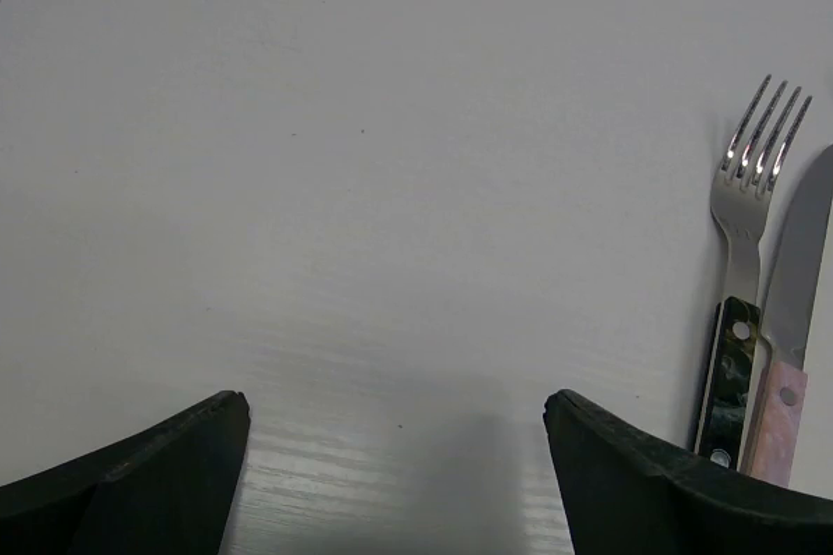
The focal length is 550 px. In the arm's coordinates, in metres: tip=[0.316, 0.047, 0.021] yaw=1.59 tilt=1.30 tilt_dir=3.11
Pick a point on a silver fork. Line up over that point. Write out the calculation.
Silver fork: pixel (744, 181)
Going straight down, the gripper lands at: (392, 411)
Gap right in the picture ≈ 0.138 m
Gap up in the picture ≈ 0.098 m
Picture right, in the arm's axes = (cos(yaw), sin(yaw)) = (cos(1.59), sin(1.59)) = (-0.019, 1.000)
Picture up, in the arm's axes = (-sin(yaw), cos(yaw)) = (-1.000, -0.019)
Move = gap right * picture right + gap up * picture up = 0.138 * (-0.019, 1.000) + 0.098 * (-1.000, -0.019) = (-0.101, 0.136) m
Goal = tip + move = (0.316, 0.047) + (-0.101, 0.136) = (0.215, 0.183) m
Distance to move = sqrt((-0.101)^2 + 0.136^2) = 0.169 m
Lined up before the move (within 0.02 m)? 0.169 >= 0.02, so no
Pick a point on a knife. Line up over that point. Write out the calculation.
Knife: pixel (791, 289)
Going straight down, the gripper lands at: (392, 411)
Gap right in the picture ≈ 0.148 m
Gap up in the picture ≈ 0.052 m
Picture right, in the arm's axes = (cos(yaw), sin(yaw)) = (cos(1.59), sin(1.59)) = (-0.019, 1.000)
Picture up, in the arm's axes = (-sin(yaw), cos(yaw)) = (-1.000, -0.019)
Move = gap right * picture right + gap up * picture up = 0.148 * (-0.019, 1.000) + 0.052 * (-1.000, -0.019) = (-0.055, 0.147) m
Goal = tip + move = (0.316, 0.047) + (-0.055, 0.147) = (0.261, 0.194) m
Distance to move = sqrt((-0.055)^2 + 0.147^2) = 0.157 m
Lined up before the move (within 0.02 m)? 0.157 >= 0.02, so no
